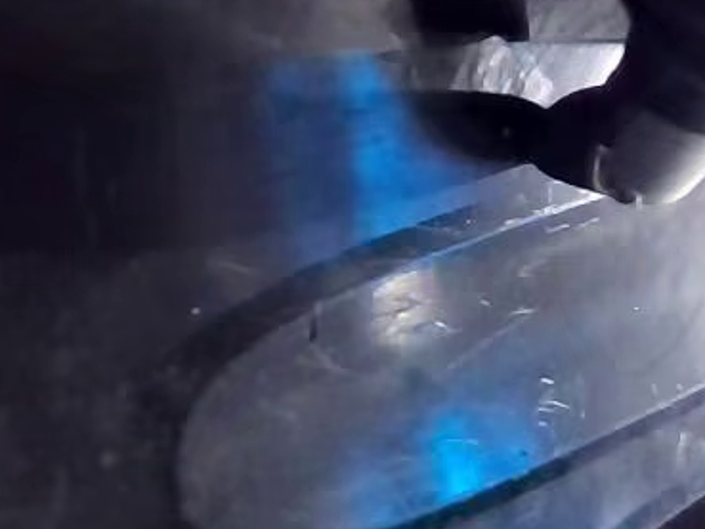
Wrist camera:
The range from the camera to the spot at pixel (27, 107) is 7.2 centimetres.
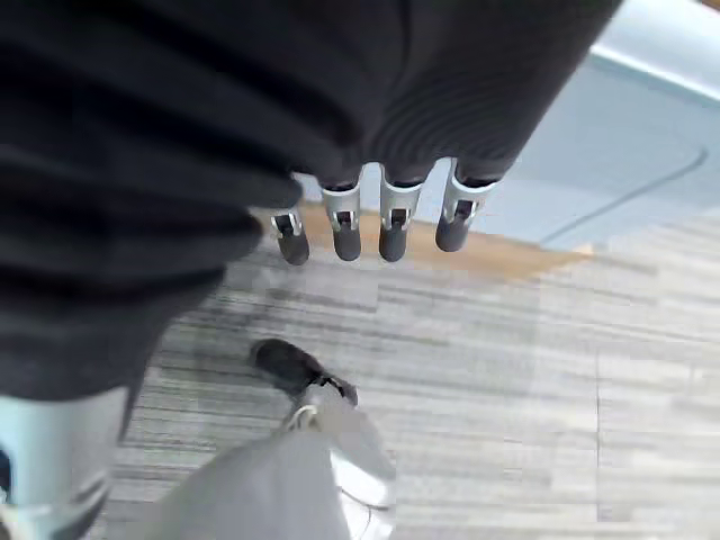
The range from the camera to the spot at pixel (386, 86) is 6.9 centimetres.
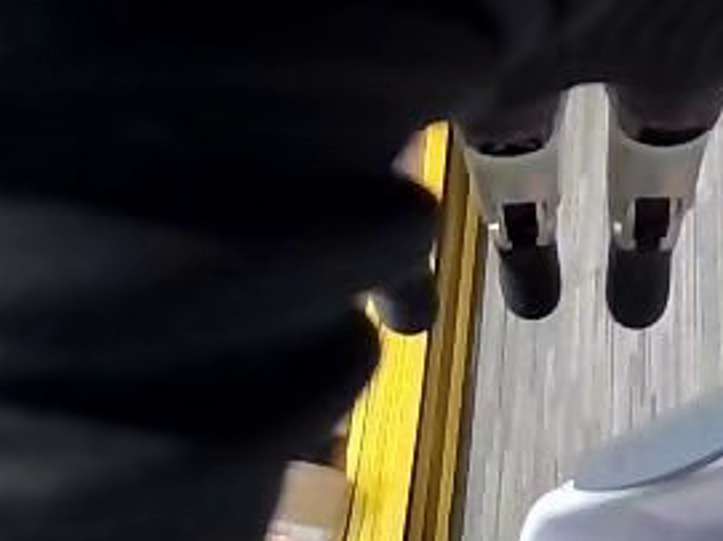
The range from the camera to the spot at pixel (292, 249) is 6.8 centimetres.
